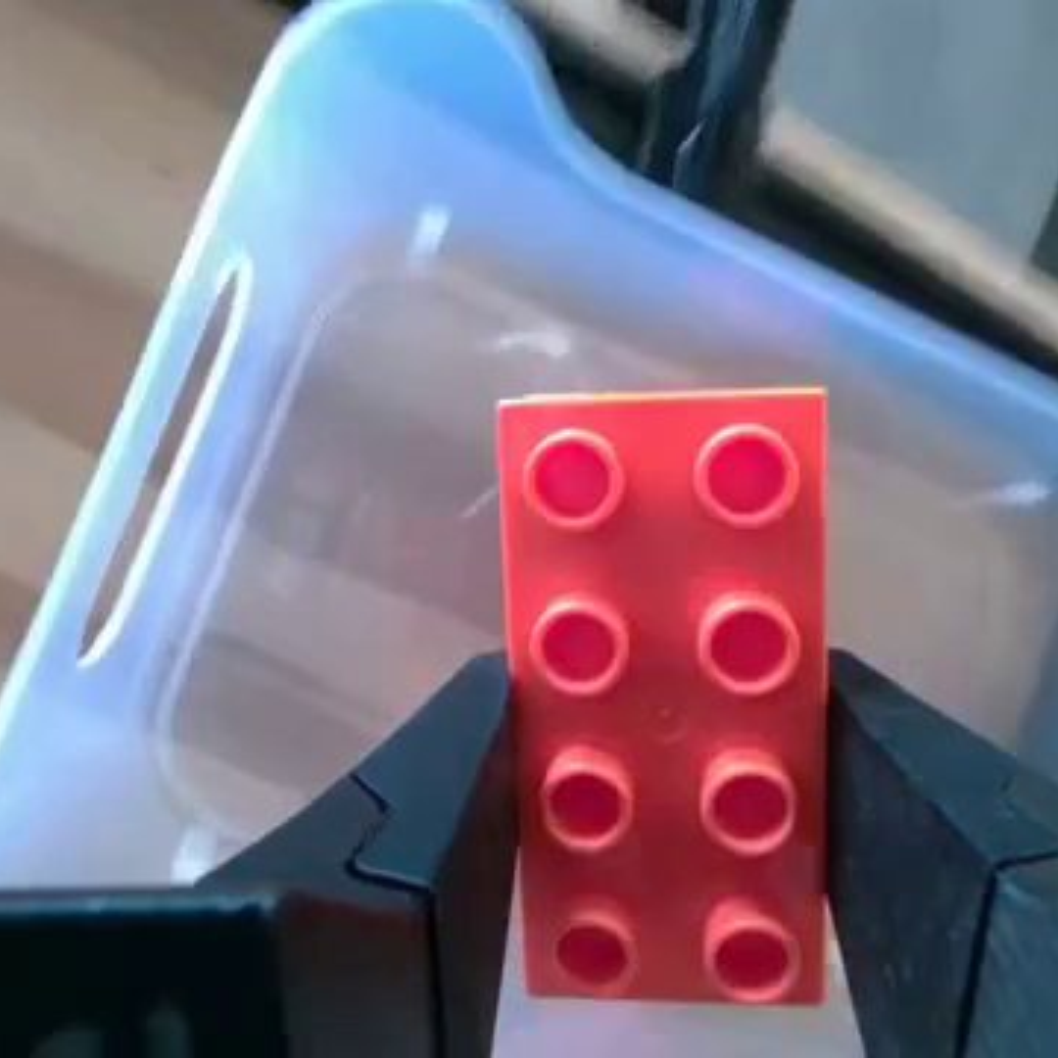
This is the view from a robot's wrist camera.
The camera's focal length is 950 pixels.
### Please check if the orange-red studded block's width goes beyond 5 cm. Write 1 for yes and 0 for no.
0

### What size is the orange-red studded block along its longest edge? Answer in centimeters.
6.1 cm.

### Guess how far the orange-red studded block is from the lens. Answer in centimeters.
9.3 cm.

